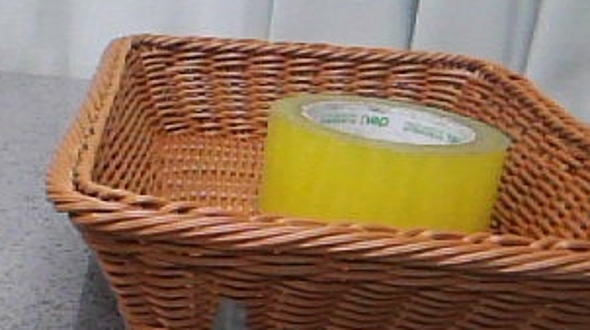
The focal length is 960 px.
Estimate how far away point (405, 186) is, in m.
0.401
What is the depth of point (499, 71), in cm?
57.8
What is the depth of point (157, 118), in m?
0.586
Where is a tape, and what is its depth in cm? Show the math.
Pixel: (350, 159)
Endpoints: (266, 149), (499, 177)
Apparent size = √((499 − 266)² + (177 − 149)²) = 235 px
Physical size ≈ 10.3 cm
Depth = focal length × physical size ÷ apparent size = 960 × 10.3 ÷ 235 = 42.1 cm
